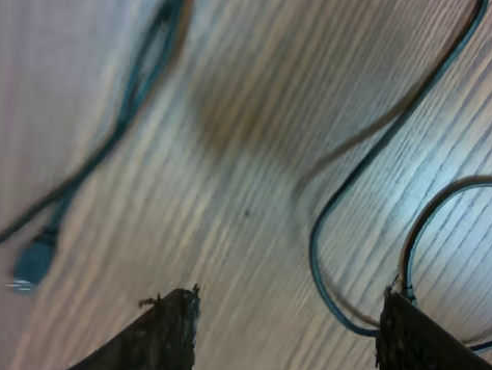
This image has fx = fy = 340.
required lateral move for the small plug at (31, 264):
left
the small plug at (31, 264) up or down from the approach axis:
down
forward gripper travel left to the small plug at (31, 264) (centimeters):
8.1
